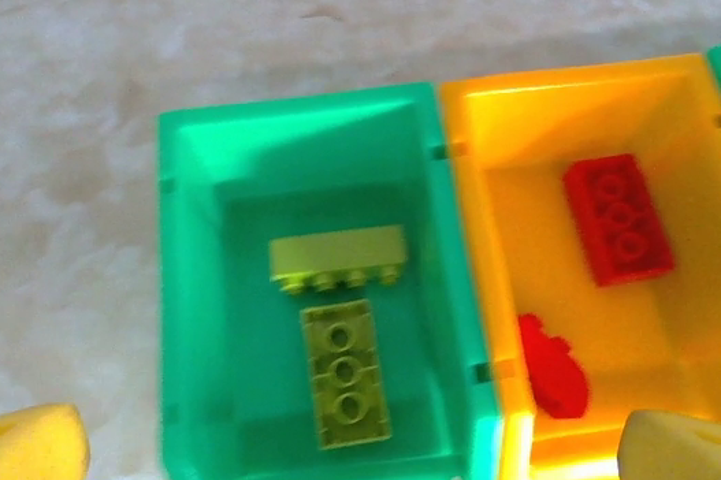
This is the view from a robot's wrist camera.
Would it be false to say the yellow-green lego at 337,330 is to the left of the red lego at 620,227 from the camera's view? no
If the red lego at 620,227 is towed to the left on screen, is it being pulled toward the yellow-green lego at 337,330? yes
